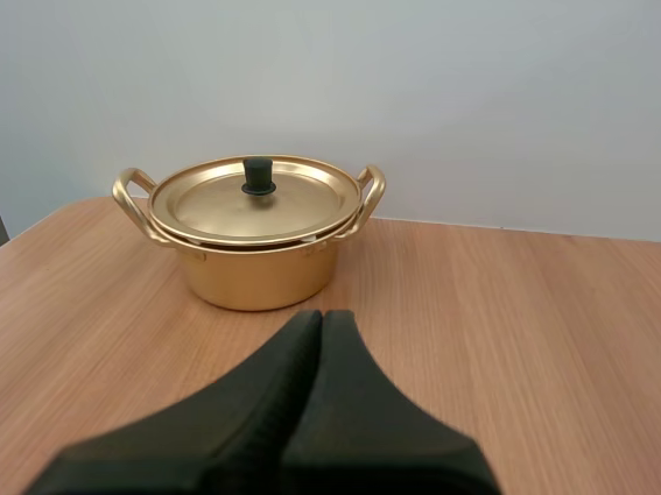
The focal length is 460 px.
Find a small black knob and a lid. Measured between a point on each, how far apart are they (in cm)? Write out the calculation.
Small black knob: at (258, 168), depth ≈ 35.2 cm
Lid: at (274, 198), depth ≈ 36.2 cm
Difference in the image plane ≈ 2.5 cm
Depth difference = 36.2 − 35.2 = 1.0 cm
Straight-line distance = √(difference in the image plane² + depth difference²) = √(2.5² + 1.0²) = 2.7 cm
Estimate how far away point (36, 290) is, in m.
0.358
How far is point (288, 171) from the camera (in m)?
0.420
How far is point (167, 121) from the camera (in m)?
0.470
